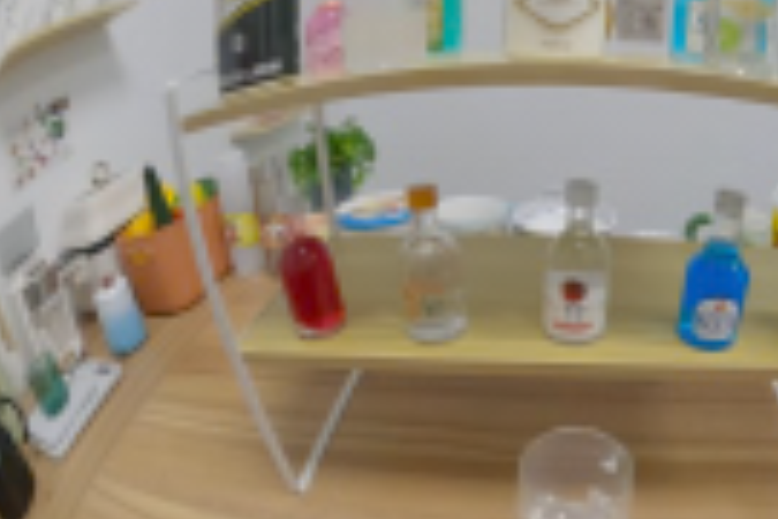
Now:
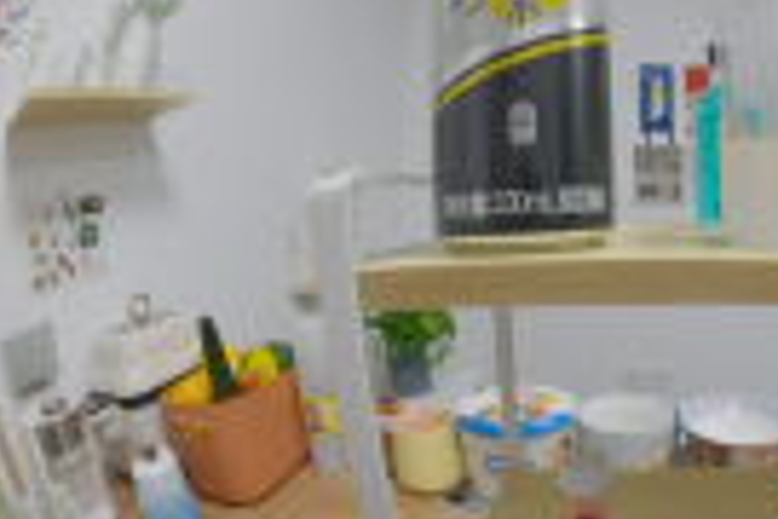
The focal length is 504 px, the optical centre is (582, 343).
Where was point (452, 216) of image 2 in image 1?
[222, 85]
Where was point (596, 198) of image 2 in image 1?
[275, 65]
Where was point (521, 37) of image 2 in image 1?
[242, 0]
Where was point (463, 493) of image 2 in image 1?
hidden
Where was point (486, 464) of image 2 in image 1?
hidden
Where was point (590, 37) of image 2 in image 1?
out of view
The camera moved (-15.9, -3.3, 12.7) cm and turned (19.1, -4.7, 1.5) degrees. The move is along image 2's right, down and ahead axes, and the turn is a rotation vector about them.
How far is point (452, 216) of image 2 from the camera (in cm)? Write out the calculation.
Same point in image 1: (222, 85)
Lens distortion: too large to triangulate
Depth ≈ 13.2 cm
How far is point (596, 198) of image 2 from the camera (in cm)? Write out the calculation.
Same point in image 1: (275, 65)
Lens distortion: too large to triangulate
Depth ≈ 13.4 cm
